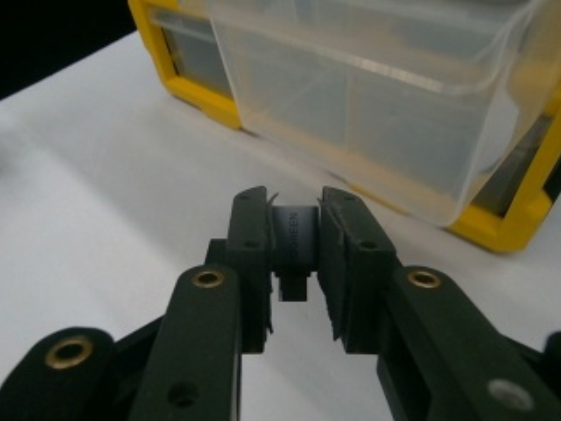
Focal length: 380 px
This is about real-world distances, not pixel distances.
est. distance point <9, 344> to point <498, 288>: 33.1cm
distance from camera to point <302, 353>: 23.3cm
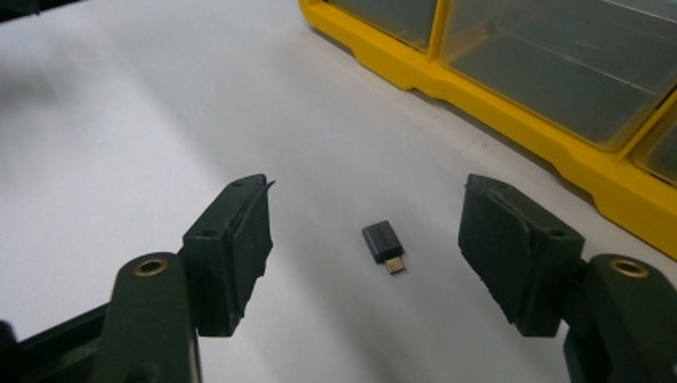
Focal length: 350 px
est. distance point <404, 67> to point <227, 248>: 20.0cm
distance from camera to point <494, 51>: 19.1cm
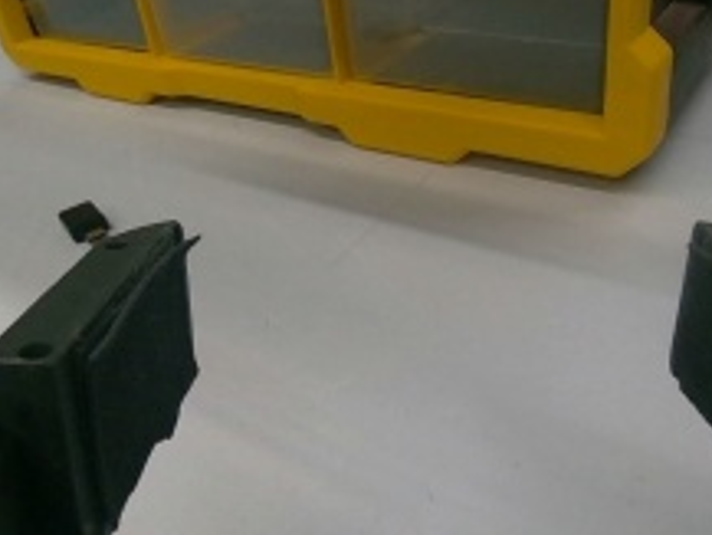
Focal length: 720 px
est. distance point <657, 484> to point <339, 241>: 13.5cm
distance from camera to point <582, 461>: 16.8cm
